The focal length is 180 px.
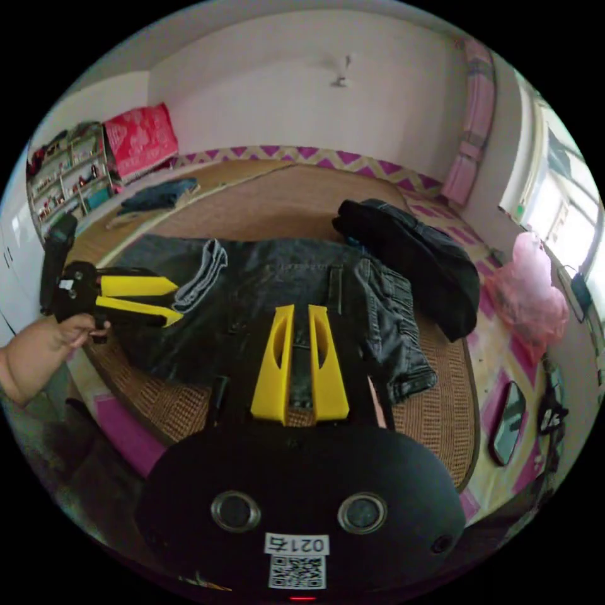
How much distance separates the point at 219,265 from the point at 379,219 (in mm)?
341

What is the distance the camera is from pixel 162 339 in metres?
0.23

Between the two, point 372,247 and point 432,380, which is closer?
point 432,380

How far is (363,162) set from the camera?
4.151 ft

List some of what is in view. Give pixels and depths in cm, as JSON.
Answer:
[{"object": "woven mat", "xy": [265, 201], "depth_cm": 60.1}]

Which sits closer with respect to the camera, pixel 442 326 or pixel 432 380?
pixel 432 380

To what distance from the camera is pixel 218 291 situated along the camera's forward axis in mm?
298

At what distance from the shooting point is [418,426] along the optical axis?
0.19m

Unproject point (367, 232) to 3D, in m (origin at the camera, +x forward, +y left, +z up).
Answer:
(0.344, -0.133, 0.159)

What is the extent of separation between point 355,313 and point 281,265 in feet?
0.51

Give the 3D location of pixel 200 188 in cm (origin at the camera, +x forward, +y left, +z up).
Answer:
(73.8, 55.8, 64.3)

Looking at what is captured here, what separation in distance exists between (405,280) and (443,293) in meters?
0.08

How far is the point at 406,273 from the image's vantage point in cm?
30.9

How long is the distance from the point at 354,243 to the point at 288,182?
28.64 inches

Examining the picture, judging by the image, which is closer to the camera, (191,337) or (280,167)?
(191,337)

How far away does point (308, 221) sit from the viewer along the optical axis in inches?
19.99

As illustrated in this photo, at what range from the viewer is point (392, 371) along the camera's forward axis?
0.20m

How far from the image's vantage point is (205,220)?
483mm
